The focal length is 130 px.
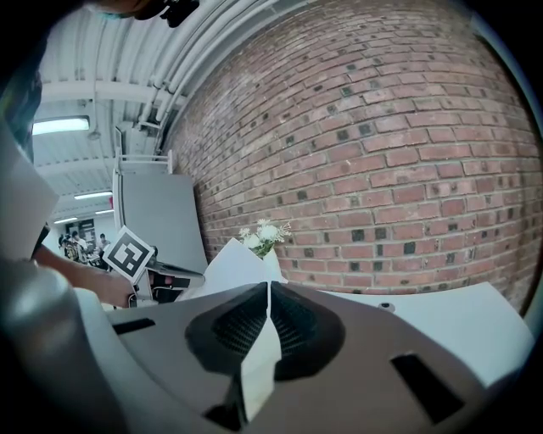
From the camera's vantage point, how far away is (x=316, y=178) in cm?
44.6

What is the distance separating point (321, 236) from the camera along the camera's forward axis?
0.465 metres

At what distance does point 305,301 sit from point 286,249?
497mm

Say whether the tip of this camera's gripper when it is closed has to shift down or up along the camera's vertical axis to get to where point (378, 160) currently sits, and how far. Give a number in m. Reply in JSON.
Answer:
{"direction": "up", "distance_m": 0.238}

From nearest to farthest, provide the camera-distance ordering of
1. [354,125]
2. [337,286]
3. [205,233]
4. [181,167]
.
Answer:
[354,125]
[337,286]
[205,233]
[181,167]

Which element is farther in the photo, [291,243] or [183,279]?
[291,243]

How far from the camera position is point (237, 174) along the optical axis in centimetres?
66.5

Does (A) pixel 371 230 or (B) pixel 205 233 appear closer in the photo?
(A) pixel 371 230

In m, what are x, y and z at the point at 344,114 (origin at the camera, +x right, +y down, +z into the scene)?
(0.261, -0.369, 0.338)

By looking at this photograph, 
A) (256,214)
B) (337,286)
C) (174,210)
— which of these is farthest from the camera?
(174,210)

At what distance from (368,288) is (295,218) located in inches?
15.73

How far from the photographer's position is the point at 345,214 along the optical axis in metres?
0.404

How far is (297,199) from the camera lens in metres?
0.499

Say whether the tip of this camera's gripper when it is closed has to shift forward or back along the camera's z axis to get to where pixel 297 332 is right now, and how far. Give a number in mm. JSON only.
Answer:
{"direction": "back", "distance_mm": 38}

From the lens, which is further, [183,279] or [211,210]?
[211,210]

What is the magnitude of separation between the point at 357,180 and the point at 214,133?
90.7 centimetres

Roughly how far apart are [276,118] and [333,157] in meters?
0.320

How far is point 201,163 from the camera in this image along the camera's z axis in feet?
2.878

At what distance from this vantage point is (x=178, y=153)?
45.93 inches

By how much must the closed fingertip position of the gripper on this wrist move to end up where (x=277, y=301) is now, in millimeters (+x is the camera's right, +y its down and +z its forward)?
(12, 15, -12)

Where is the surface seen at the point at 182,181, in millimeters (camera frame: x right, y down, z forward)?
(-638, -267, 803)

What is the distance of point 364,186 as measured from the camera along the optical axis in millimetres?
357

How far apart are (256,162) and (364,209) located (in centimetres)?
49.7

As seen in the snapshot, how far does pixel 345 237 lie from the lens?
414 mm

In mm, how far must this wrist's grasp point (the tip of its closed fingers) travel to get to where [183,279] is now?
193

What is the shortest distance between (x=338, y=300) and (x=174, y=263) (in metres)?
0.941

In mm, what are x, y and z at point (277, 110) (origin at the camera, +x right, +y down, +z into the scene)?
(28, -489, 477)
